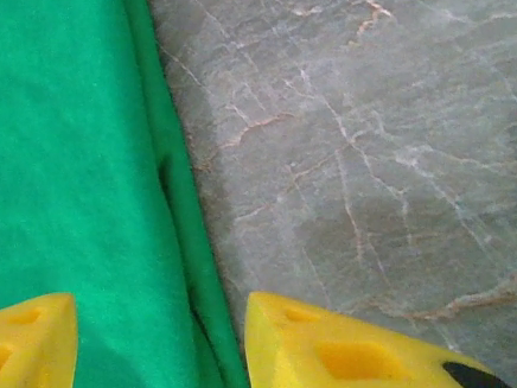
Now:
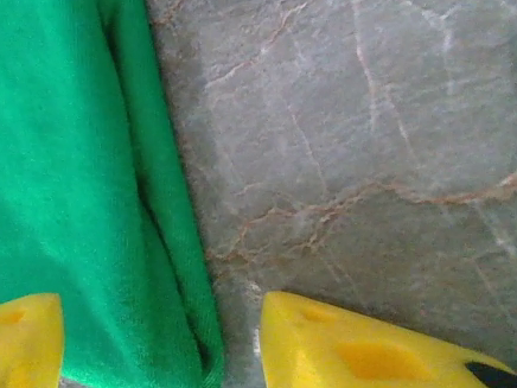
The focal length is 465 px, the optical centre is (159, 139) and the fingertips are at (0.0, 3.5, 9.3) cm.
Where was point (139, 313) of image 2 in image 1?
out of view
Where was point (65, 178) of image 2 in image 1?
[129, 289]
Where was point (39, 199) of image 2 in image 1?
[103, 303]
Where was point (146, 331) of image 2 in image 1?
out of view
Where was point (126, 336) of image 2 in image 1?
out of view
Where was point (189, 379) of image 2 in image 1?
out of view
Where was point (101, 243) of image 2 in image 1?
[161, 342]
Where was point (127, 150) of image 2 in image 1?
[180, 270]
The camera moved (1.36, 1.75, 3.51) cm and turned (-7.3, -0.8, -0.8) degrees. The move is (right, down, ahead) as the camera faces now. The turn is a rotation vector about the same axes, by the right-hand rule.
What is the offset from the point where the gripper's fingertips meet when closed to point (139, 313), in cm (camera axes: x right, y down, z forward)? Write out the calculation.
Match in image 1: out of view, so can't triangulate
Depth ≈ 10.5 cm
Right of the camera = (x − centre x) × depth ÷ focal length = (139 − 159) × 10.5 ÷ 465 = -0.5 cm
Down from the camera = (y − centre y) × depth ÷ focal length = (313 − 139) × 10.5 ÷ 465 = 3.9 cm
From the fingertips = (right, down, depth) − fingertips = (-0.5, 3.9, 10.5) − (0.0, 3.5, 9.3) = (-0.5, 0.4, 1.2) cm
Would the fingertips close on that exact spot? maybe
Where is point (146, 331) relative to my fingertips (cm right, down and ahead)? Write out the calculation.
Match in image 1: out of view, so can't triangulate
Depth ≈ 10.4 cm
Right of the camera = (x − centre x) × depth ÷ focal length = (146 − 159) × 10.4 ÷ 465 = -0.3 cm
Down from the camera = (y − centre y) × depth ÷ focal length = (331 − 139) × 10.4 ÷ 465 = 4.3 cm
From the fingertips = (right, down, depth) − fingertips = (-0.3, 4.3, 10.4) − (0.0, 3.5, 9.3) = (-0.3, 0.8, 1.1) cm
Would the fingertips close on that exact spot? maybe
